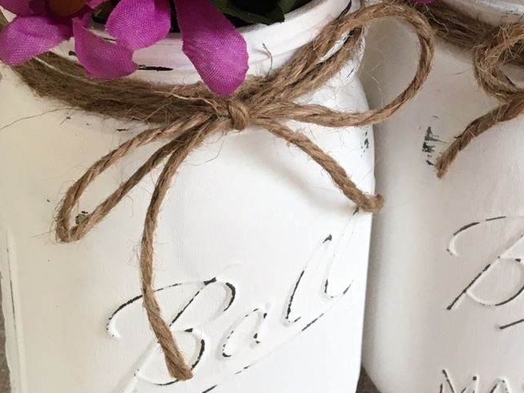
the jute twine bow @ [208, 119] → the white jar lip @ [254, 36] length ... 2.0 cm.
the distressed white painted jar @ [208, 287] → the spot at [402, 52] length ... 7.2 cm.
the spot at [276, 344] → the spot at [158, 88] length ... 7.6 cm.
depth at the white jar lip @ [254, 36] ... 33.5 cm.
